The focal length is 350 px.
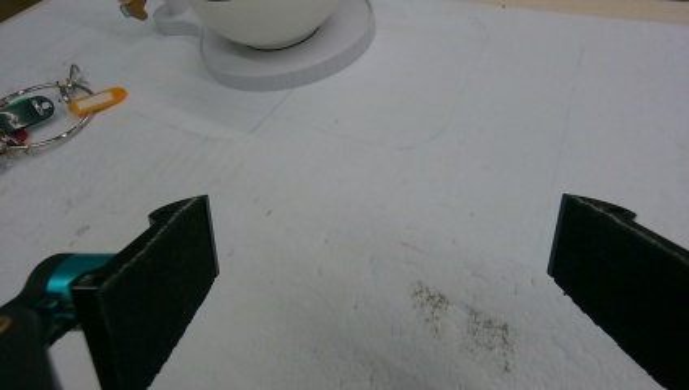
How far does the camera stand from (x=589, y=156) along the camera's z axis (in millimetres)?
211

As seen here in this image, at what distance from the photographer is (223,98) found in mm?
299

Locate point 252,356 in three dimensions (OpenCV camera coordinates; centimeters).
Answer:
(-4.4, 7.8, 16.9)

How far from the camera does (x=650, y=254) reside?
67mm

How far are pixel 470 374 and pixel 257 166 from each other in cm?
17.6

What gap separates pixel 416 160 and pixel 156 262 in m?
0.184

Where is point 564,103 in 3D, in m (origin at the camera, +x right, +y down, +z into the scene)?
(0.151, -0.063, 0.240)

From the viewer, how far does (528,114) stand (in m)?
0.239

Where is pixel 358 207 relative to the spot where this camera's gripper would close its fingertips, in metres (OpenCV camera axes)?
(0.000, 0.001, 0.100)

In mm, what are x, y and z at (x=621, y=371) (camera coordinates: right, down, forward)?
(115, 73, 145)

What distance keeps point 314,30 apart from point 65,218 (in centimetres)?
23.6

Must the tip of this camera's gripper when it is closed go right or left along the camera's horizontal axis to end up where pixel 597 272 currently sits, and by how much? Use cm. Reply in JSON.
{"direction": "right", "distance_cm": 4.8}

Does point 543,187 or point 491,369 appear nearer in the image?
point 491,369

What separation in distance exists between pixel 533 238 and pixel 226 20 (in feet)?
0.841

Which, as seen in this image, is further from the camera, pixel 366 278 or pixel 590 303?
pixel 366 278

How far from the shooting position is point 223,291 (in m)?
0.191

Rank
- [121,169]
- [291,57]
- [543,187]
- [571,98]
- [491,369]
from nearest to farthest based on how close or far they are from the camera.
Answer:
1. [491,369]
2. [543,187]
3. [571,98]
4. [121,169]
5. [291,57]

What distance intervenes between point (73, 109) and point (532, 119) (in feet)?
1.215

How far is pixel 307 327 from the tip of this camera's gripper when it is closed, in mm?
89

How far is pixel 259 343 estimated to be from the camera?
0.172 meters

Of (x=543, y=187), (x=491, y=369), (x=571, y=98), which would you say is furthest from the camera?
(x=571, y=98)

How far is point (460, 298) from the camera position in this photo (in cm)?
17.2

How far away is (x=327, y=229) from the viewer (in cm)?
20.6

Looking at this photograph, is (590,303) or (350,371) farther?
(350,371)

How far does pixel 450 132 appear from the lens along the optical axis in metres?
0.239

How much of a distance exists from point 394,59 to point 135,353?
0.941ft

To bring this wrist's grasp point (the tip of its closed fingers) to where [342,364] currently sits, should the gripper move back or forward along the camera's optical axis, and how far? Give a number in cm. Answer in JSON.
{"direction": "forward", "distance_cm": 4.9}
